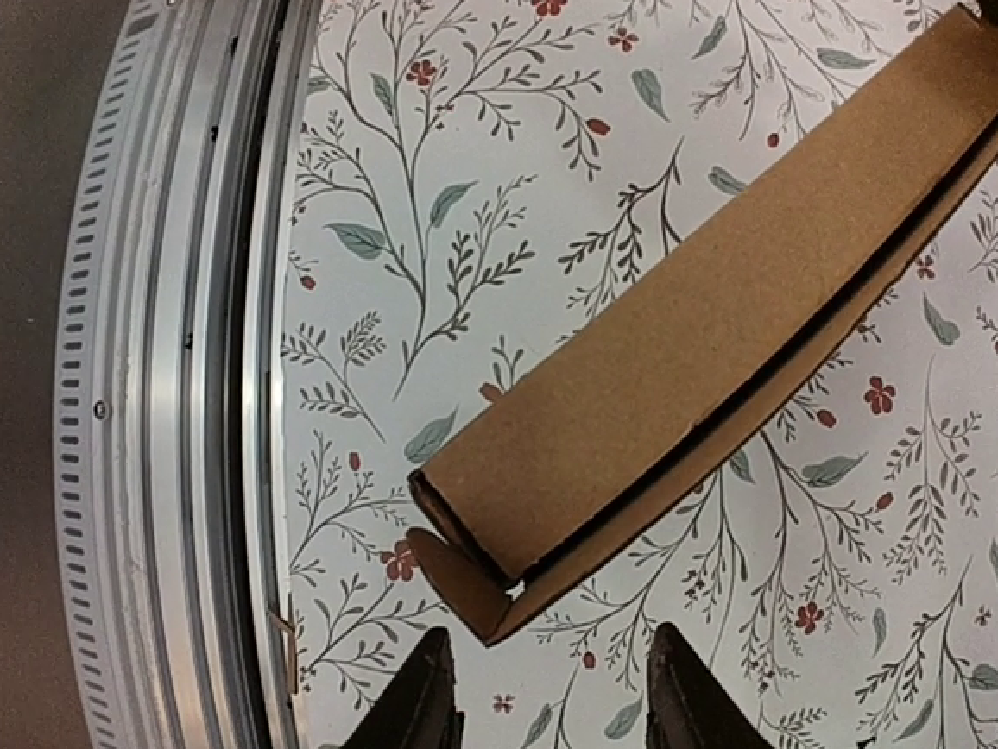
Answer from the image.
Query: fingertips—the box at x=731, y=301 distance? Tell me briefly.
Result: 0.075 metres from the fingertips.
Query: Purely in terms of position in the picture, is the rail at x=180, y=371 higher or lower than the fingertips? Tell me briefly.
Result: The rail at x=180, y=371 is higher in the picture.
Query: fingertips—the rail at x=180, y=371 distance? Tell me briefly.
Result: 0.261 metres from the fingertips.
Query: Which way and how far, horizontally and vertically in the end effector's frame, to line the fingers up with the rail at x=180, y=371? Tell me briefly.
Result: It's 0.189 metres left and 0.036 metres down.
